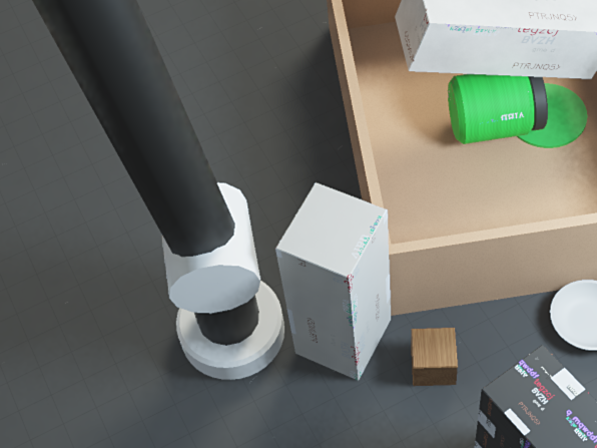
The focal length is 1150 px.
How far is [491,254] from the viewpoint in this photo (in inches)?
42.79

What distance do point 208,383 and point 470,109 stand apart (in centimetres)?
39.3

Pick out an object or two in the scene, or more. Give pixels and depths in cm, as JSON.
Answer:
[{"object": "cube", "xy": [434, 357], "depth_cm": 108.9}, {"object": "bowl", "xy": [591, 315], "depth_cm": 114.1}]

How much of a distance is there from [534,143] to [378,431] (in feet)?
1.228

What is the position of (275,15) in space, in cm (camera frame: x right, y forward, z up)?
(-2.8, 140.0, 25.4)

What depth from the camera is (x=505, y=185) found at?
123.4cm

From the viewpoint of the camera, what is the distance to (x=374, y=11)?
4.445ft

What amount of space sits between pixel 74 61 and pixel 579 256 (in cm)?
56.3

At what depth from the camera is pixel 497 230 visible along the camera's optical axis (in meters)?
1.068

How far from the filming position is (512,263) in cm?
110.6

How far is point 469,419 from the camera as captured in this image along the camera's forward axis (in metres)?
1.097

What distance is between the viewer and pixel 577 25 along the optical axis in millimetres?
1164

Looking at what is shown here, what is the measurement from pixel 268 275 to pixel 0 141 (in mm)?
370

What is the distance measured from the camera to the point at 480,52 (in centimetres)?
116.7

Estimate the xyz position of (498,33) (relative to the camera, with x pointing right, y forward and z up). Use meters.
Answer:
(0.200, 1.146, 0.190)
